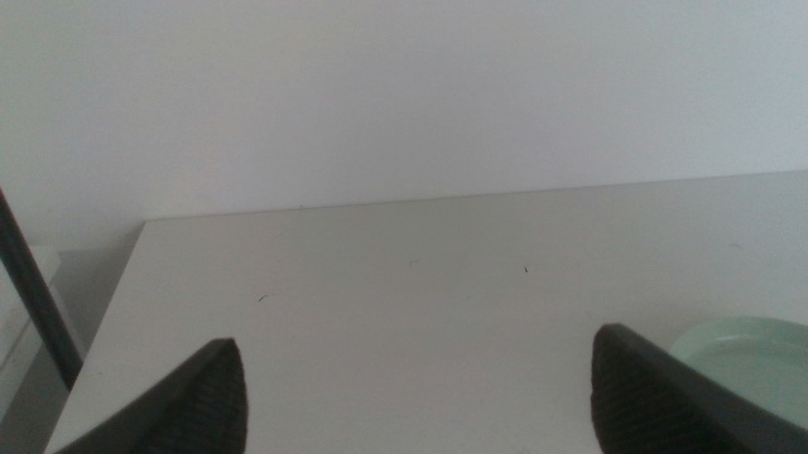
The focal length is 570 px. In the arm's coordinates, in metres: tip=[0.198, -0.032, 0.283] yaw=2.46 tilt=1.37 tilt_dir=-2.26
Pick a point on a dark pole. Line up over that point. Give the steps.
Dark pole: at (18, 259)
Where the gripper would land: below the image
Error right in the image ≈ -0.274 m
Error up in the image ≈ 0.253 m
Image right, in the arm's axes = (cos(yaw), sin(yaw)) = (cos(2.46), sin(2.46)) = (-0.777, 0.630)
Image up, in the arm's axes = (-sin(yaw), cos(yaw)) = (-0.630, -0.777)
Move = error right × image right + error up × image up = -0.274 × (-0.777, 0.630) + 0.253 × (-0.630, -0.777) = (0.054, -0.369) m
New position = tip + move = (0.198, -0.032) + (0.054, -0.369) = (0.252, -0.401) m
Length of the move = √(0.054² + (-0.369)²) = 0.373 m
Lined up to begin with (within 0.02 m)? 0.373 ≥ 0.02, so no
